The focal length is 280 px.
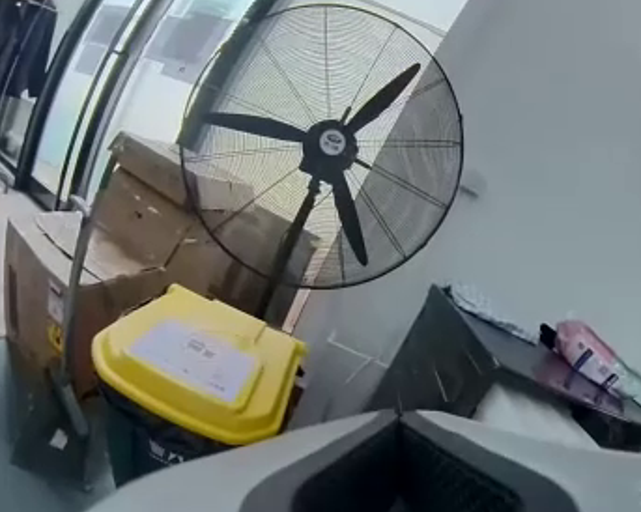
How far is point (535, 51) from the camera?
31.79 inches

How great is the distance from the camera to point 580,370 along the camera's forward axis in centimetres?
43.3

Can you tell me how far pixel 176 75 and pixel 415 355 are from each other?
1885 millimetres

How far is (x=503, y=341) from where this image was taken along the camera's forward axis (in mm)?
440

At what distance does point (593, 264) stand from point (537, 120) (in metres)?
0.684

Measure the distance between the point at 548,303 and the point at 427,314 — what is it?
71.6 cm

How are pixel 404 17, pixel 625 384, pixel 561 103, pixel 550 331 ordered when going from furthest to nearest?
pixel 404 17 → pixel 561 103 → pixel 550 331 → pixel 625 384

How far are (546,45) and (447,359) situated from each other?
1342mm

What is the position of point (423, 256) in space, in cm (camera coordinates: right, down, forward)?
(38.9, 0.0, 102.4)

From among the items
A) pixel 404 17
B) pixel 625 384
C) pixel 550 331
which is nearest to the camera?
pixel 625 384

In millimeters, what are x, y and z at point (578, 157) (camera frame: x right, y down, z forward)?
(1029, -444, 823)

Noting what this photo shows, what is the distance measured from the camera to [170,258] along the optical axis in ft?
3.225

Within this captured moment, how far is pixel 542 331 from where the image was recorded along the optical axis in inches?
27.82

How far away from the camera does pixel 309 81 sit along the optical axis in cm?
68.4

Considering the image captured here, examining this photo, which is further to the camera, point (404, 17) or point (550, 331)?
point (404, 17)

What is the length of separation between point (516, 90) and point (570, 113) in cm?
26.6

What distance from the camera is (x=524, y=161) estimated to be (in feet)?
2.911

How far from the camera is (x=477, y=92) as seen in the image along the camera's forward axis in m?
0.898

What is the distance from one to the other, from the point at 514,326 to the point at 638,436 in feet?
1.173

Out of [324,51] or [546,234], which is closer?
[324,51]

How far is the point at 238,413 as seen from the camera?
45.0 centimetres

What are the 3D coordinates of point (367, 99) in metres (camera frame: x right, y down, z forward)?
(0.107, -0.419, 0.702)

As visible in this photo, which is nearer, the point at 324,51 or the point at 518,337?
the point at 518,337
